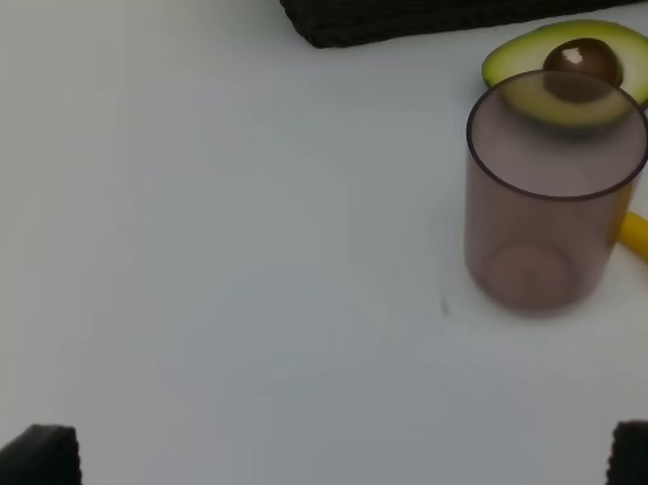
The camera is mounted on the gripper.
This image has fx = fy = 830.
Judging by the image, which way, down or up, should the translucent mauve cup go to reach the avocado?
up
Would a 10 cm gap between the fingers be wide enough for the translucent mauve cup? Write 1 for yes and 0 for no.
1
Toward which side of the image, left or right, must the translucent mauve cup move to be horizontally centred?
left
